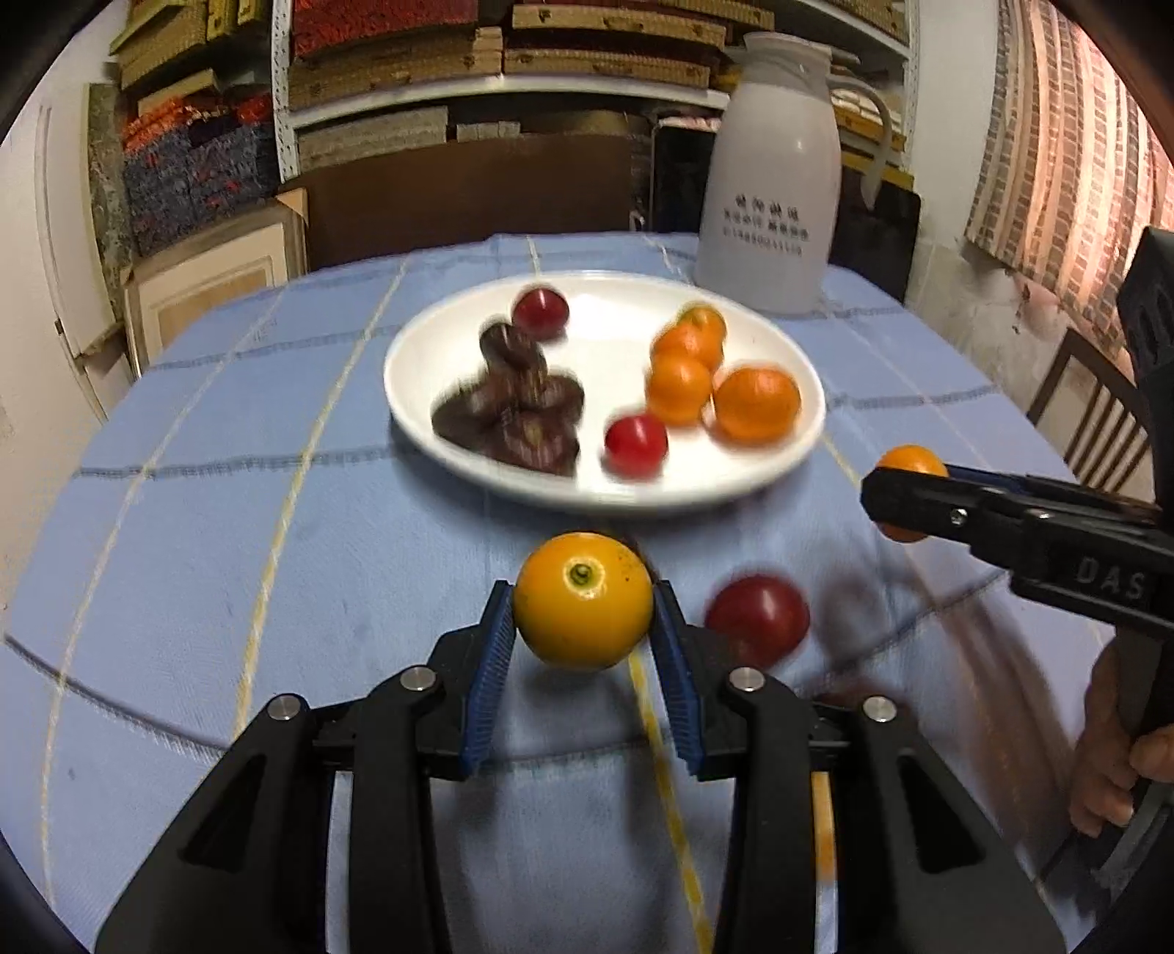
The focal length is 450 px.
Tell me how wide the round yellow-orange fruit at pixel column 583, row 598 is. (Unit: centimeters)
Best guess: 3.3 centimeters.
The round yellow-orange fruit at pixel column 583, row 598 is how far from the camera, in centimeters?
The camera is 9.9 centimeters from the round yellow-orange fruit at pixel column 583, row 598.
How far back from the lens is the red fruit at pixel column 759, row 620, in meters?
Roughly 0.133 meters.
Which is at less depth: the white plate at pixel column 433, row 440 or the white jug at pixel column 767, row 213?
The white plate, I think.
